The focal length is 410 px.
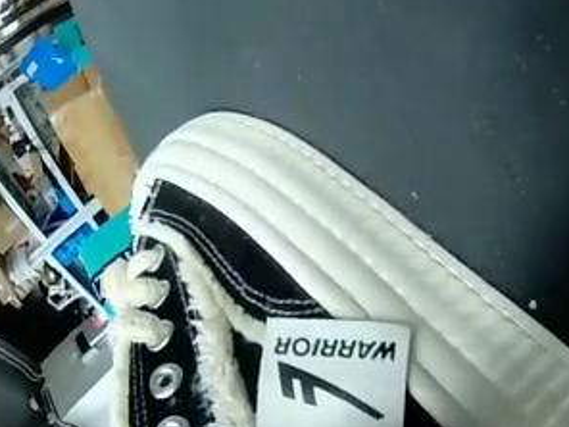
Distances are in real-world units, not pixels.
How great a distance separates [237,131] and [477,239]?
0.092 metres

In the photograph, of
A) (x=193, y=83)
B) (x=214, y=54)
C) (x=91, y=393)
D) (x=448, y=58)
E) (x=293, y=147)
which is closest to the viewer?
(x=448, y=58)

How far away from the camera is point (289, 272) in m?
0.108

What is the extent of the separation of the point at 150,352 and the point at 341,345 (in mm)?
64

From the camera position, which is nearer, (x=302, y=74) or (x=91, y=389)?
(x=302, y=74)

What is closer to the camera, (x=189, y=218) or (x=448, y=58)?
(x=448, y=58)

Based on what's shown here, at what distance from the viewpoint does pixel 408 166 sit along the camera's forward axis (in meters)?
0.095

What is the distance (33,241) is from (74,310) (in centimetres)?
97.0

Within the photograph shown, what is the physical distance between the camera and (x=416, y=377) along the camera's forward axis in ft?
0.266

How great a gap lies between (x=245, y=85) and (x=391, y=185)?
7.2cm

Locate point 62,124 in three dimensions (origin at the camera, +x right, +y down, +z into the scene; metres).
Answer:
(-0.470, -0.217, 0.754)

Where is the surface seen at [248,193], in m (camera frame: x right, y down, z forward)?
(-0.011, -0.006, 0.126)

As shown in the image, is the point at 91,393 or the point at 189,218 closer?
the point at 189,218

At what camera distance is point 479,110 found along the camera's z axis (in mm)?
67

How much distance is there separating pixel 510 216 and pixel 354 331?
4.4cm

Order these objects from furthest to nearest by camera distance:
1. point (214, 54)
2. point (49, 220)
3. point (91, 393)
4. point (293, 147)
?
1. point (91, 393)
2. point (49, 220)
3. point (214, 54)
4. point (293, 147)

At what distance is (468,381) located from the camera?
7.6cm

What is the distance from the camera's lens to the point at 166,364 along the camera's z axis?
0.371 ft

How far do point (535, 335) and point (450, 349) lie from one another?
2.2cm

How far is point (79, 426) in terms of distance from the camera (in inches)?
107.23

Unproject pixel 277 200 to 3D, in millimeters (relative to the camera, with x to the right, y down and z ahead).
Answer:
(-2, -4, 120)

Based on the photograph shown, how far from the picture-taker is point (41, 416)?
2.610 meters

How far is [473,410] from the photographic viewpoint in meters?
0.072
